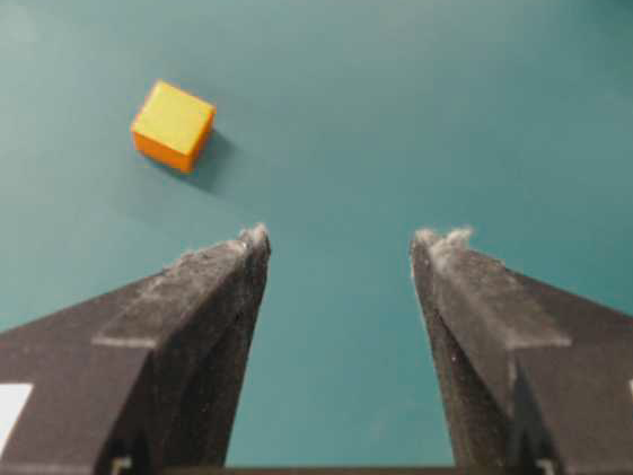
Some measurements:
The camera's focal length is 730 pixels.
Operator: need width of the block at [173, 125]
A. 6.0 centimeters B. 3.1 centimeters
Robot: B.
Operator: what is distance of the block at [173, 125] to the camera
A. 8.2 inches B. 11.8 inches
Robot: B.
